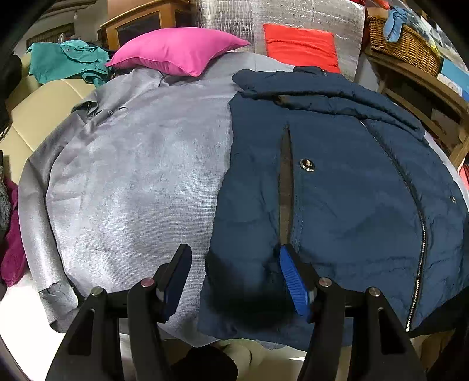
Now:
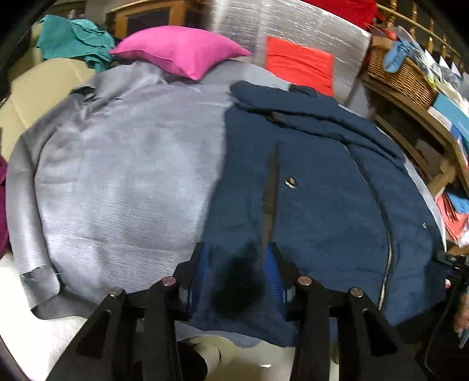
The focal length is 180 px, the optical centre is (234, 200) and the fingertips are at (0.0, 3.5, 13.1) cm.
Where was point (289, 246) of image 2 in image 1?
[312, 239]
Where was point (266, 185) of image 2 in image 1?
[280, 172]
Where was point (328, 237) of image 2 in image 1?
[356, 225]
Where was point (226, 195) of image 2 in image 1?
[236, 188]
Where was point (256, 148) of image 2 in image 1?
[265, 133]
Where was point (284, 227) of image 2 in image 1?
[305, 218]
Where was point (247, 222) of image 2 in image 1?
[261, 216]
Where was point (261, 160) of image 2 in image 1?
[271, 146]
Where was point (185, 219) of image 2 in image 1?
[194, 220]
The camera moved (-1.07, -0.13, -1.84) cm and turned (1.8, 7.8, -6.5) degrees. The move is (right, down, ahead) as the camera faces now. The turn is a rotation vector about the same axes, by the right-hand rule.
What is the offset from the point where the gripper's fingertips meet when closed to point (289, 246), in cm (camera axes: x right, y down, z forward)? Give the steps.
Match in image 1: (312, 239)
Lens distortion: too large to triangulate
Estimated depth: about 14.3 cm
Right of the camera: about 4.6 cm
Down from the camera: about 3.8 cm
From the fingertips = (right, down, depth) - fingertips = (4.6, 3.8, 14.3) - (0.0, 3.5, 13.1) = (4.6, 0.3, 1.2) cm
Between the fingers? maybe
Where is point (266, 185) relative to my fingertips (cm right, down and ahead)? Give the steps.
Match in image 1: (280, 172)
Lens distortion: too large to triangulate
Estimated depth: about 17.6 cm
Right of the camera = (x - centre x) * depth / focal length = (266 - 234) * 17.6 / 180 = 3.1 cm
Down from the camera = (y - centre y) * depth / focal length = (185 - 200) * 17.6 / 180 = -1.5 cm
From the fingertips = (right, down, depth) - fingertips = (3.1, -1.5, 17.6) - (0.0, 3.5, 13.1) = (3.1, -5.0, 4.5) cm
Between the fingers? no
